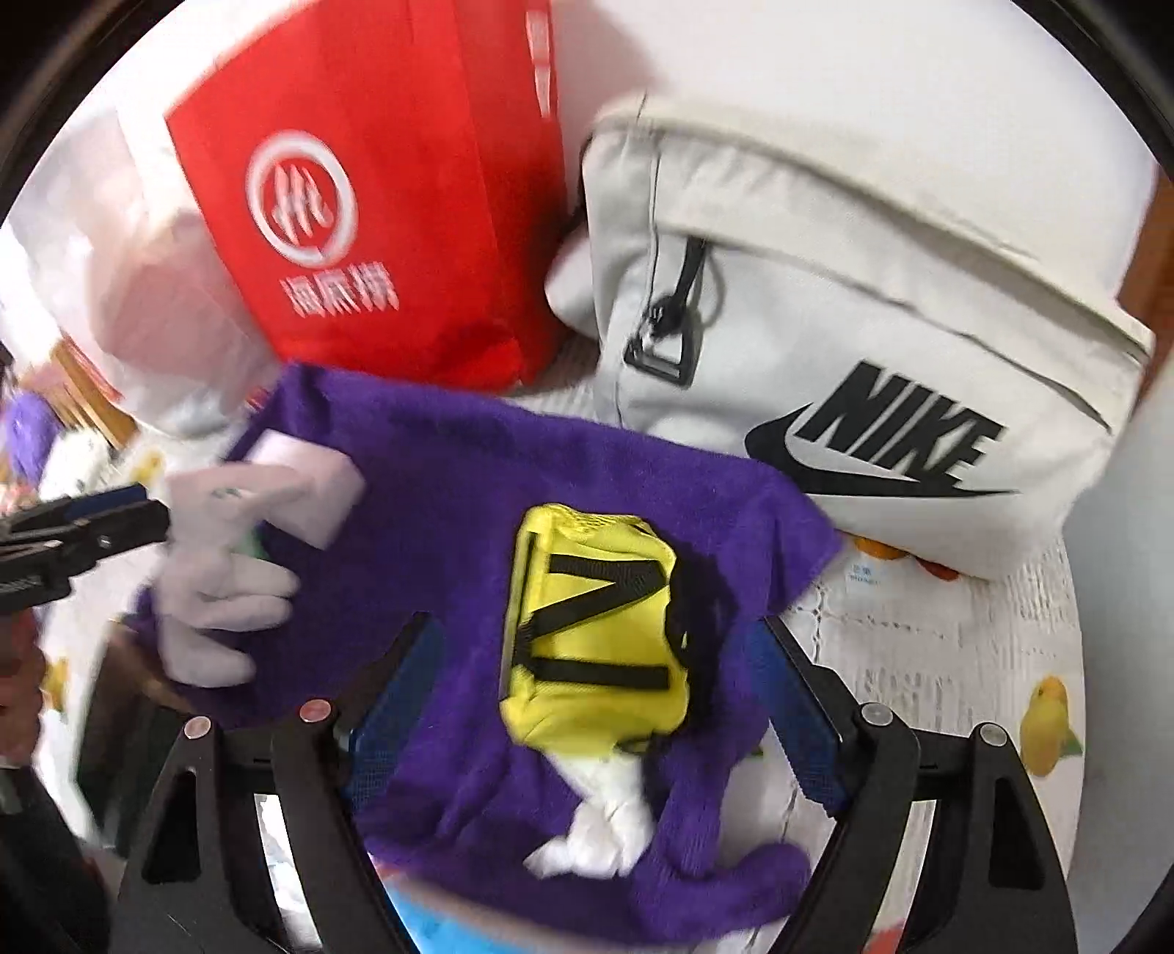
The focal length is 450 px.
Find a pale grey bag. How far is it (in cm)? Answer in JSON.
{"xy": [844, 294], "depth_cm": 14.0}
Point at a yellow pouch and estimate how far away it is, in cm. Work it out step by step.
Location: (595, 632)
Opposite edges: (506, 625), (686, 638)
Size in the image = sqrt((686 - 506)^2 + (638 - 625)^2) = 180 px
Real size: about 7.1 cm
Distance from the camera = focal length * real size / size in the image = 450 * 7.1 / 180 = 17.8 cm
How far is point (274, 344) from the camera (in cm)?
27.8
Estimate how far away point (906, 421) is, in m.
0.152
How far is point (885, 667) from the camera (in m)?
0.177
